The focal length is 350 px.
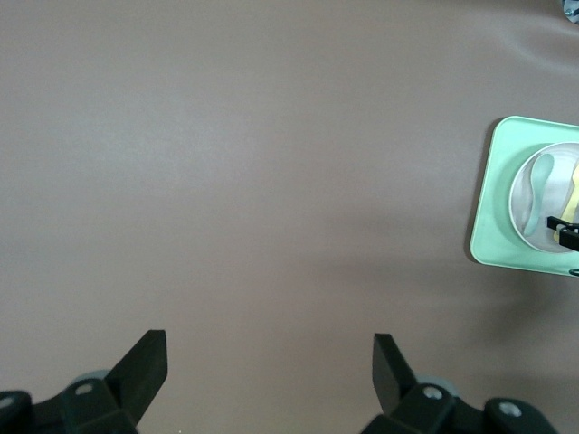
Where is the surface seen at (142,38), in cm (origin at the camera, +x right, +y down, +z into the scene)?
(-24.9, -30.3, 57.7)

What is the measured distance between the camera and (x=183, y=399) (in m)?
0.650

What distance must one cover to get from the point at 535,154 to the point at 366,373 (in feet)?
1.631

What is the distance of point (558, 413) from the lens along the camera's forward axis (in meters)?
0.682

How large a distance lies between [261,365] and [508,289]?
0.484m

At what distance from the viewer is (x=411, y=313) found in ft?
2.127

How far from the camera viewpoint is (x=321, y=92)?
0.599 m

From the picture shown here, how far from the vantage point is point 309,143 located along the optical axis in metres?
0.607

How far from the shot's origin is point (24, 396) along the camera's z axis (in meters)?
0.103

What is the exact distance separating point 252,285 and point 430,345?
13.87 inches

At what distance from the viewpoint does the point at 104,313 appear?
626 mm

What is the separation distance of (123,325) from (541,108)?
842mm

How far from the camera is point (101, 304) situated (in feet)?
2.048

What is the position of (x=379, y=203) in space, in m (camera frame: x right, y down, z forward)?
(0.155, -0.030, 0.624)

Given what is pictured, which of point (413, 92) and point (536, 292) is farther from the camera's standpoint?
point (536, 292)

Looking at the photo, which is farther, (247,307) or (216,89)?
(247,307)

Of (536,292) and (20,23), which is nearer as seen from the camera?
(20,23)

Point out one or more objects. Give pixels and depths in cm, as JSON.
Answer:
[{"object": "plate", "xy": [524, 203], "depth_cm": 62.3}, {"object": "tray", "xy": [488, 226], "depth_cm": 63.2}]
